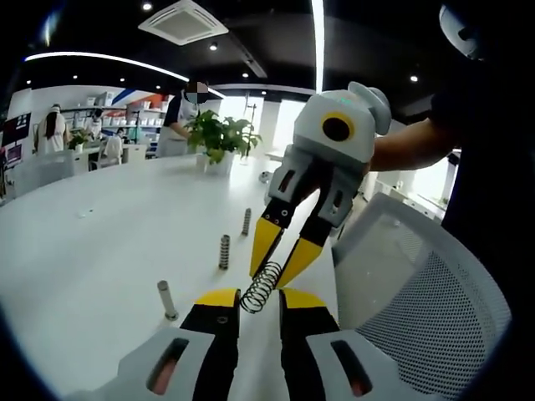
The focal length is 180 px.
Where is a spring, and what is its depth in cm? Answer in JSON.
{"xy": [261, 286], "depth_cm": 12.6}
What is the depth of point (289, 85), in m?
4.212
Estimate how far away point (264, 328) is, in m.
0.170
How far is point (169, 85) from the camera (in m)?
3.984
